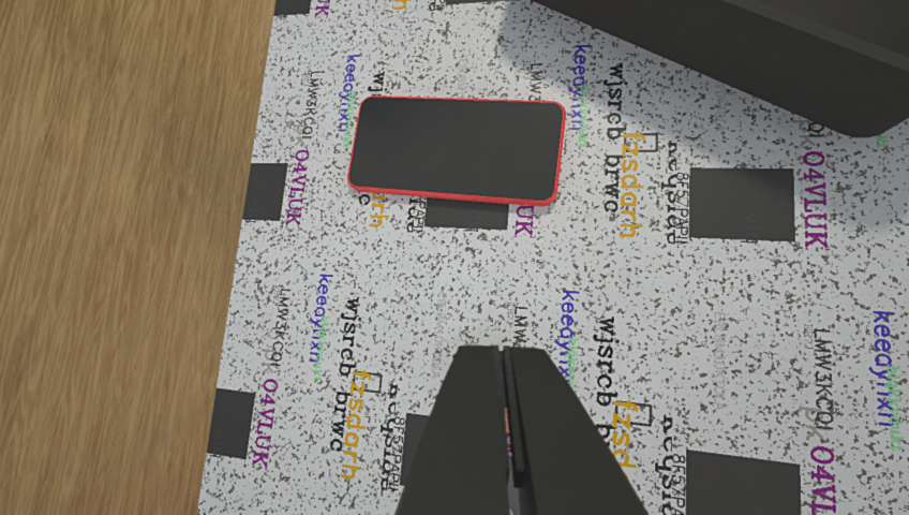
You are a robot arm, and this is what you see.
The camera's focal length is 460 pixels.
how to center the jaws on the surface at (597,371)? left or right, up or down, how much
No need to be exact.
Right by 3 inches, then down by 5 inches
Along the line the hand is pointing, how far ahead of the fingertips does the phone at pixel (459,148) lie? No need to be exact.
9 inches
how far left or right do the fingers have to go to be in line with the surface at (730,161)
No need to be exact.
Right by 6 inches
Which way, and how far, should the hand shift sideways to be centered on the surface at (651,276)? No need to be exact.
Right by 4 inches
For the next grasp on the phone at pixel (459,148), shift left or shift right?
Left
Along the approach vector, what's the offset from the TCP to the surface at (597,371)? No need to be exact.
5 inches
